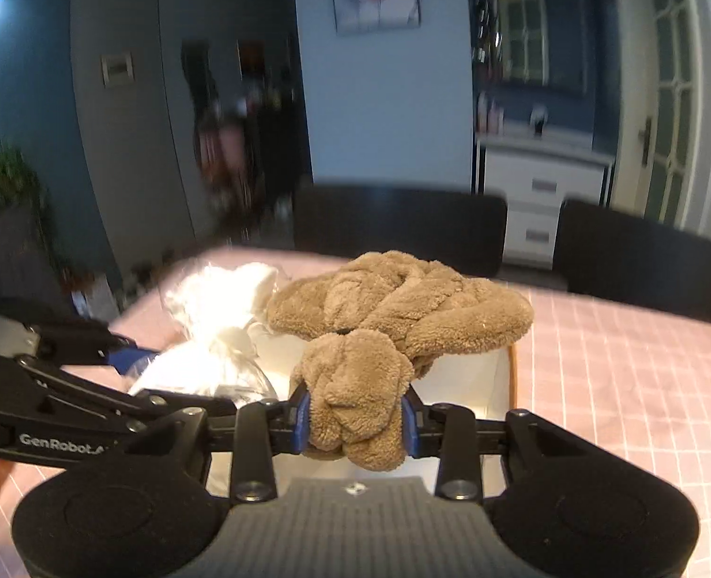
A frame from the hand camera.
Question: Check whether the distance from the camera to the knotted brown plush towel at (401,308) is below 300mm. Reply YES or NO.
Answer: YES.

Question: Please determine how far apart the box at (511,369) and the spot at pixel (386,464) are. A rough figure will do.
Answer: 165mm.

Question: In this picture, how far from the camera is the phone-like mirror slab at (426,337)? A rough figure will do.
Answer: Can't see any phone-like mirror slab.

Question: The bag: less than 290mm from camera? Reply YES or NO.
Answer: YES.

